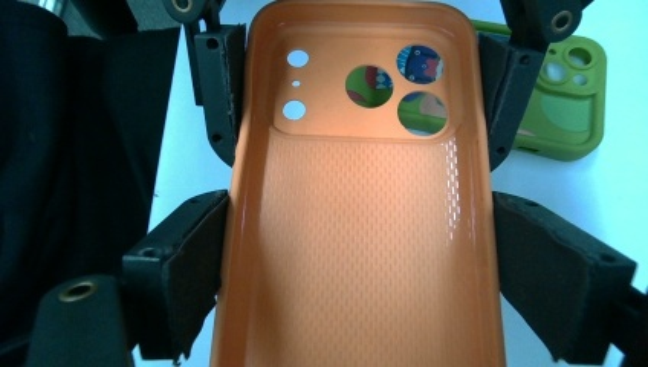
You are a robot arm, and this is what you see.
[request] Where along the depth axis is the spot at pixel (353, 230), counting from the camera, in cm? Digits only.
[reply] 9.0
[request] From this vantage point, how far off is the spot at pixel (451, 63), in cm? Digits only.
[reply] 10.0
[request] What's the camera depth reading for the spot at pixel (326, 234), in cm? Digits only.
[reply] 9.0
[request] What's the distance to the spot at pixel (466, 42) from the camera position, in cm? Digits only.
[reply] 9.6
